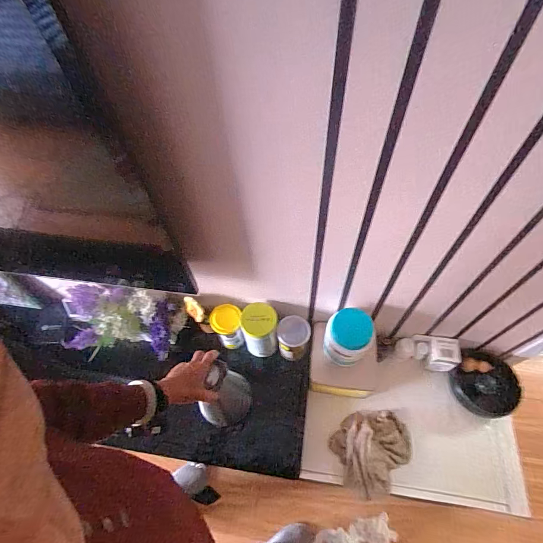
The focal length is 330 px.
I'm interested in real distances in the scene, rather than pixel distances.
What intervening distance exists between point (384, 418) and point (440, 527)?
0.571m

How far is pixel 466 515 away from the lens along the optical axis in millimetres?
1148

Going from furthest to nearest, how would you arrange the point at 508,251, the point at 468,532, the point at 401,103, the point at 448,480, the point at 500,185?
the point at 468,532, the point at 448,480, the point at 508,251, the point at 500,185, the point at 401,103

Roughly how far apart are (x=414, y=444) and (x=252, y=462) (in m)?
0.453

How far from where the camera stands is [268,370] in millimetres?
997

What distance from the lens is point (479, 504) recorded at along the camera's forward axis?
33.31 inches

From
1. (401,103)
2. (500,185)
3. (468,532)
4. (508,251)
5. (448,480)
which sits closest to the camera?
(401,103)

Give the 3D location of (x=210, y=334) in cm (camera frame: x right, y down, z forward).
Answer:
(-19.7, 20.1, 107.1)

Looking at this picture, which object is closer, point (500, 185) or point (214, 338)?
point (500, 185)

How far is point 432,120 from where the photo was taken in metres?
0.438

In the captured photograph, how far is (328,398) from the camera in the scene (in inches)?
39.90

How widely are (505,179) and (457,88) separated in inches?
6.33

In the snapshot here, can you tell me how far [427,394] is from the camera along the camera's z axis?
986mm

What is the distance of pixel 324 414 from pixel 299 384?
121 mm

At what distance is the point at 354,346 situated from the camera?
81.4 cm

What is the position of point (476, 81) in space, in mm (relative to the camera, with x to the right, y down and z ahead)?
(233, -217, 380)

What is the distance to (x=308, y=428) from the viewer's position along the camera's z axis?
96.7cm

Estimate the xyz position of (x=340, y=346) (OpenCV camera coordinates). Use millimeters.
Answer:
(172, 185, 829)

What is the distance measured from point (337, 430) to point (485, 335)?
18.84 inches

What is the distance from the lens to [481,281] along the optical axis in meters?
0.687

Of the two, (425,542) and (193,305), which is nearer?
(193,305)

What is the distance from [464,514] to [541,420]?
0.470 metres
